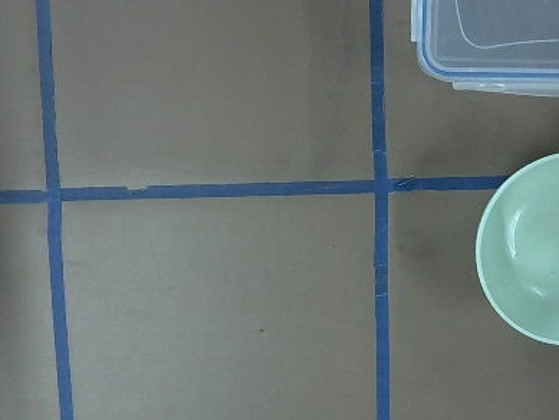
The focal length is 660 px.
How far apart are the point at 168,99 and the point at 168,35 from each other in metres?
0.047

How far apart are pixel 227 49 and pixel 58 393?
0.968ft

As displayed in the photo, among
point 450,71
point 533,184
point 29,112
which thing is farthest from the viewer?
point 29,112

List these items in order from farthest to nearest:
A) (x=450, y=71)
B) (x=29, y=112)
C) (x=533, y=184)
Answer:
(x=29, y=112)
(x=533, y=184)
(x=450, y=71)

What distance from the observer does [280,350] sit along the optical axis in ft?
1.704

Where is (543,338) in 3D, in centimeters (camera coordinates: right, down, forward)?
(18.3, 9.0, 44.7)

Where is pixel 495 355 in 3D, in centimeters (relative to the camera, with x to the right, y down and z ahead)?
(16.8, 11.4, 50.7)

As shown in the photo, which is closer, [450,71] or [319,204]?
[450,71]

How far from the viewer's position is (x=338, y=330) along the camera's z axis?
51.4cm

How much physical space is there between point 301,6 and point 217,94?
3.51 inches

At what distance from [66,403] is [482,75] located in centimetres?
39.6

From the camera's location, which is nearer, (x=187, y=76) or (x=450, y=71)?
(x=450, y=71)

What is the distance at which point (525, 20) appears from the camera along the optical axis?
1.341ft

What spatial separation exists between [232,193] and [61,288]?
14.9 cm

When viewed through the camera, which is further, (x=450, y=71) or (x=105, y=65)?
(x=105, y=65)

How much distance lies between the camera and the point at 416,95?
1.599 feet

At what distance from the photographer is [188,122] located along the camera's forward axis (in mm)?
503

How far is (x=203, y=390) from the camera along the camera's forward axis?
20.79 inches

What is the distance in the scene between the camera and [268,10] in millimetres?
488

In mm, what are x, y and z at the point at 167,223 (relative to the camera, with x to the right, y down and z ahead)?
(-84, 10, 513)

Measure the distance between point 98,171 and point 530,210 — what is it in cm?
32.7

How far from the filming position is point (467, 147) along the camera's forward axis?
1.606 feet

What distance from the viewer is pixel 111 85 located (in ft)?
1.653
